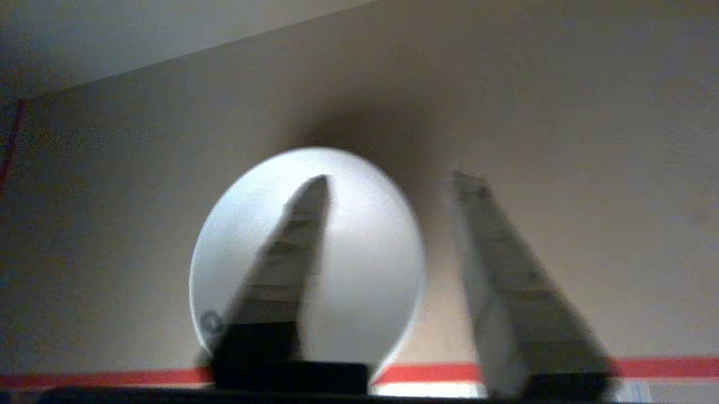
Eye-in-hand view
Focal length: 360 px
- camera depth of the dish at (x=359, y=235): 21.1 cm
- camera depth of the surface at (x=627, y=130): 20.4 cm
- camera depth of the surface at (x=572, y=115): 21.6 cm
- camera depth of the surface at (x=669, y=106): 20.1 cm
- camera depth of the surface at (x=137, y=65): 34.2 cm
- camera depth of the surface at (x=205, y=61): 31.9 cm
